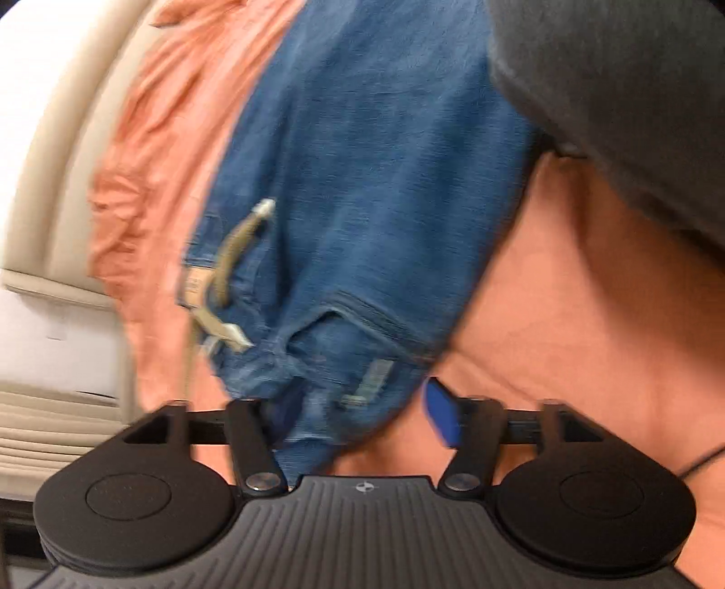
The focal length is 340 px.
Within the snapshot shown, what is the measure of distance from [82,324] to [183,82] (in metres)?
1.131

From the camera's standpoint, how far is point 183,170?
462 millimetres

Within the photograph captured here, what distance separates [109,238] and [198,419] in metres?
1.054

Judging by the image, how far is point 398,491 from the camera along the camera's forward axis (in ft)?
0.193

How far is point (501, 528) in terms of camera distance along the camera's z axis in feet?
0.153

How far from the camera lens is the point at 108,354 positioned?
1.234 metres

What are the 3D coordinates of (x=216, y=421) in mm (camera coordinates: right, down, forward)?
(-42, 34, 85)

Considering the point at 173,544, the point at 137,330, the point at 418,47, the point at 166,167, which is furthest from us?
the point at 166,167

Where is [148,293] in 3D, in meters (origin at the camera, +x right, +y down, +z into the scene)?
(-0.352, -0.012, 0.465)

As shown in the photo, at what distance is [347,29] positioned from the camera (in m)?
0.199

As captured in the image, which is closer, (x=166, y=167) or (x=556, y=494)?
(x=556, y=494)

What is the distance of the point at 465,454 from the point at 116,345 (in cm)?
168.5

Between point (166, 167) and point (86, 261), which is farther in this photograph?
point (86, 261)

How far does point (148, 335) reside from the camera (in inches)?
17.04

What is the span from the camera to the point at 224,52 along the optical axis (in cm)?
58.2

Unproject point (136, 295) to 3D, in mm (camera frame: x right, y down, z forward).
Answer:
(-443, -11, 541)

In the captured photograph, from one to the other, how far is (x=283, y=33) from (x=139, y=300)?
1.678ft

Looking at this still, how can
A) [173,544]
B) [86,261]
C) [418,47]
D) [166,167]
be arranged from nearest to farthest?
1. [173,544]
2. [418,47]
3. [166,167]
4. [86,261]

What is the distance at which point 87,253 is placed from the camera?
954mm

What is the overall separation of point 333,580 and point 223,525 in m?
0.022

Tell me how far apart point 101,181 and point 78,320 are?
27.86 inches

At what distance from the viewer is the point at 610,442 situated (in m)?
0.061

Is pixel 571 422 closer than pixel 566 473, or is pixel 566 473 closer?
pixel 566 473
